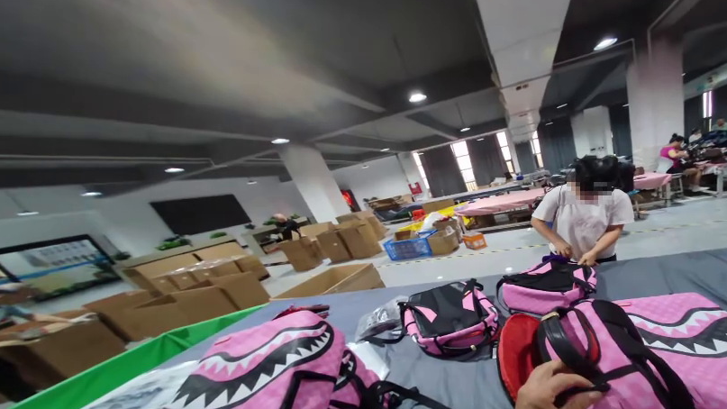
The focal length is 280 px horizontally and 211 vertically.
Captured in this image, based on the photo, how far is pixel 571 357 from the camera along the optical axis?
0.838 ft

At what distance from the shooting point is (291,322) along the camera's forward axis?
785mm

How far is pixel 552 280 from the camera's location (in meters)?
0.971

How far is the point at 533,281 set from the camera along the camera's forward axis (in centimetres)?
102.2

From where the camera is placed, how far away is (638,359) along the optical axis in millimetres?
218

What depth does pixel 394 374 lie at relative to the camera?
884mm

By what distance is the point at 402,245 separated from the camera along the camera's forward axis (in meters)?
4.978

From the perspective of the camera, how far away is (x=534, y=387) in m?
0.238

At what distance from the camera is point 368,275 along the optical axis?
8.896 ft

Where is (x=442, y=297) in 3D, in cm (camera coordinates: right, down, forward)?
(32.5, 54.3, 116.7)

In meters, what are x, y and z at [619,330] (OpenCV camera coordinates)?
(0.347, 0.229, 0.274)

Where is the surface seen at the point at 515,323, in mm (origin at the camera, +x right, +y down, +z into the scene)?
(264, 285, 426)

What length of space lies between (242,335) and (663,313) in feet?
3.901
